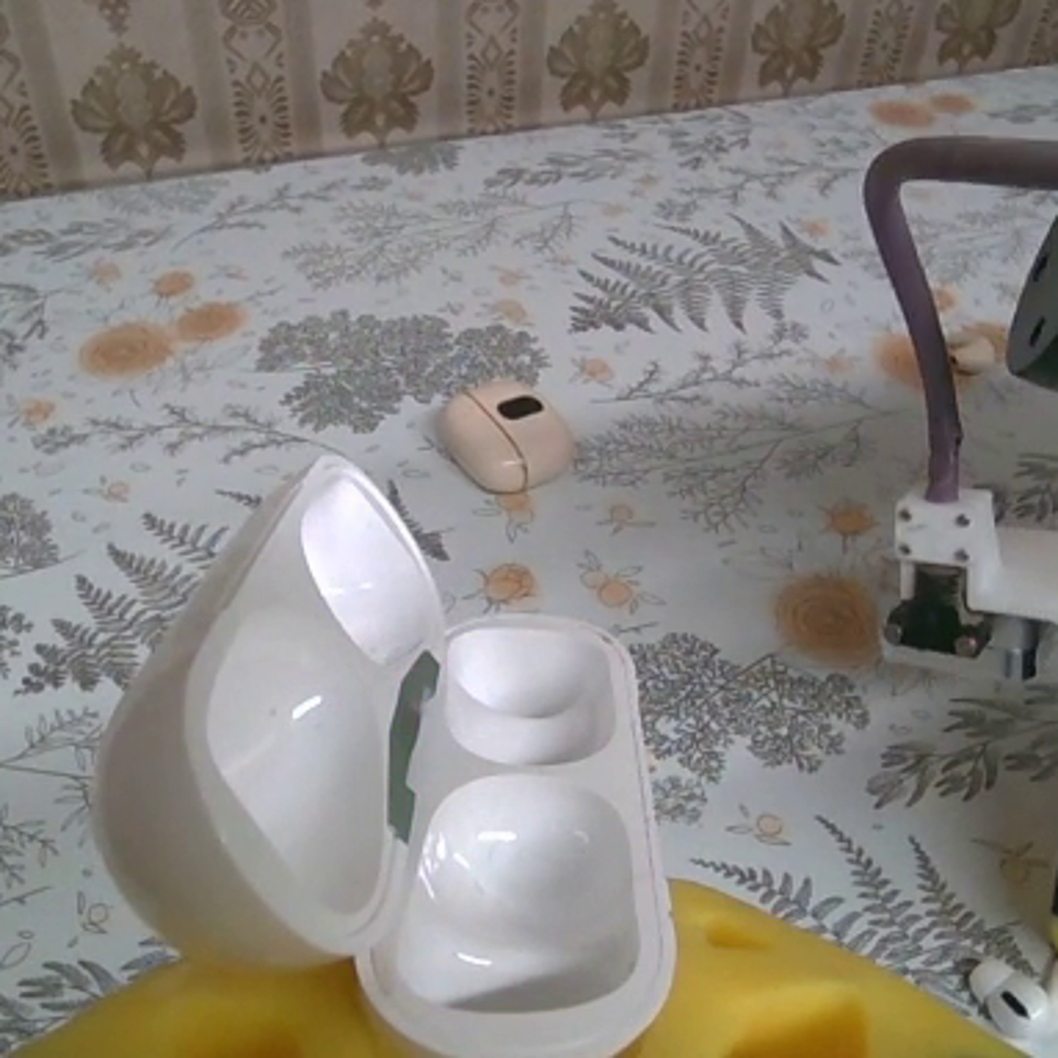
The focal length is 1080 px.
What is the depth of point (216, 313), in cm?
51.2
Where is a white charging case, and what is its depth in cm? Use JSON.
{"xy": [399, 791], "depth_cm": 8.1}
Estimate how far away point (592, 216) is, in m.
0.580
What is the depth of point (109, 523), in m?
0.415
